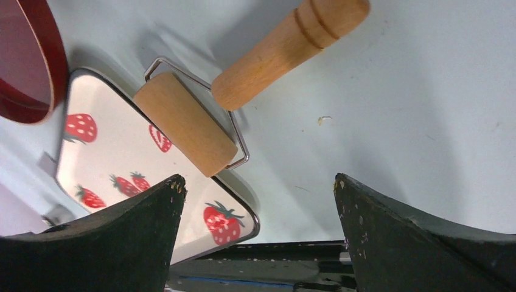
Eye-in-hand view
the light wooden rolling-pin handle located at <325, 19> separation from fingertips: 9.1 cm
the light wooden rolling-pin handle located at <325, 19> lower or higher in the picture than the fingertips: higher
